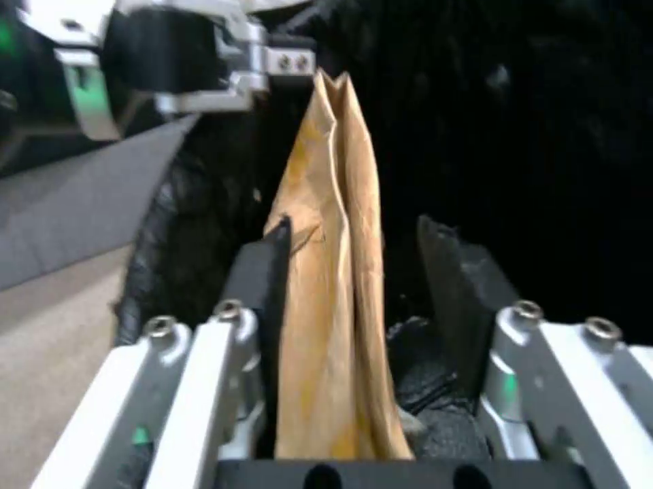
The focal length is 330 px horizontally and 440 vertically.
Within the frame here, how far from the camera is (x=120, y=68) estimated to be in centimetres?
15.3

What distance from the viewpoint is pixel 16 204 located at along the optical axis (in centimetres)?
63.3

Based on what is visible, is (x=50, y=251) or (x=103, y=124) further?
(x=50, y=251)

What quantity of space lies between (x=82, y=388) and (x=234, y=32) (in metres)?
0.545

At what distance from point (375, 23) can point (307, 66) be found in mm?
54

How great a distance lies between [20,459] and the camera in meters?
0.453

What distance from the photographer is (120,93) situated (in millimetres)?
157

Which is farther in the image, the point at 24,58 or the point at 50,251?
the point at 50,251

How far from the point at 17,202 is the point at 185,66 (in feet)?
2.342

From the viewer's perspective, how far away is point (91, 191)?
0.683 m

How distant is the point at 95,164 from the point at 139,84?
0.642m

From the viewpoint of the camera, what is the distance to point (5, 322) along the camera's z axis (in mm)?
629

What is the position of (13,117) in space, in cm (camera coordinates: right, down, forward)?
(-13.8, -4.2, 14.5)

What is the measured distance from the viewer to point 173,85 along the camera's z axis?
0.497 feet

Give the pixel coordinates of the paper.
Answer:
(333, 285)

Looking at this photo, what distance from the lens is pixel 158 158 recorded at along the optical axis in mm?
715

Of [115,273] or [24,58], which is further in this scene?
[115,273]

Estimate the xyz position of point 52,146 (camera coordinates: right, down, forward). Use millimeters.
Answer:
(-515, -138, 616)
